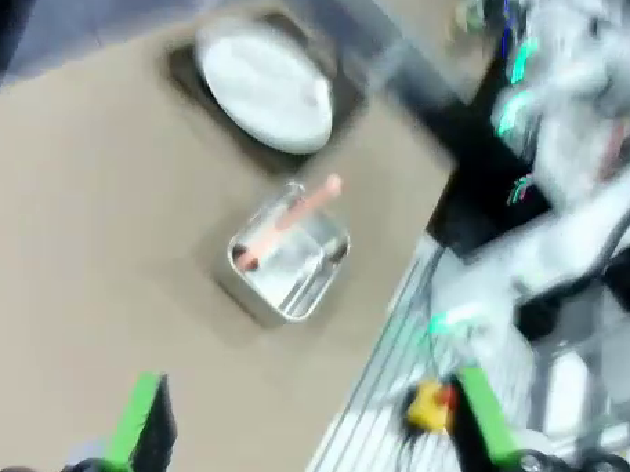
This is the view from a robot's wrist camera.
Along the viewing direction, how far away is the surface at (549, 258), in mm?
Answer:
882
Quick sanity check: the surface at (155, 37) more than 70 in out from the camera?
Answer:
No
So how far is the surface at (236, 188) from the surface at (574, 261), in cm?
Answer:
60.9
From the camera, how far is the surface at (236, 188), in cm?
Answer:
68.8
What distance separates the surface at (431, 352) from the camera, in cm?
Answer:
99.3
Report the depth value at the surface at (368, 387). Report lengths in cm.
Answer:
85.3
